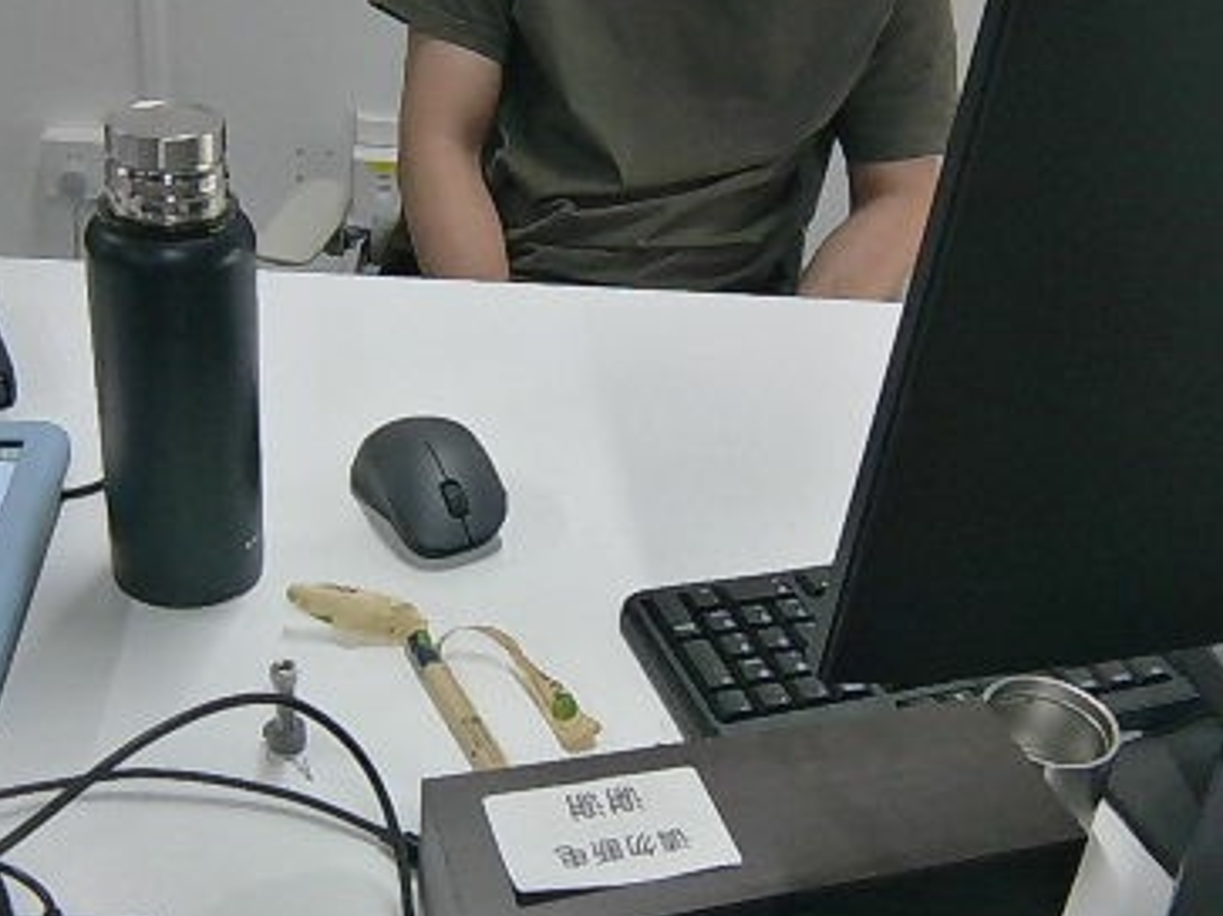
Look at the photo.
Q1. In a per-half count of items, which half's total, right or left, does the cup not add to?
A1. left

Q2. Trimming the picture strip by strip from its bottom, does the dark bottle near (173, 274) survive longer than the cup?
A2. yes

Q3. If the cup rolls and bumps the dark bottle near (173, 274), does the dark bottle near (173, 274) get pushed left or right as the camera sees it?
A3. left

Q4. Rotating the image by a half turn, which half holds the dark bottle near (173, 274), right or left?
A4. right

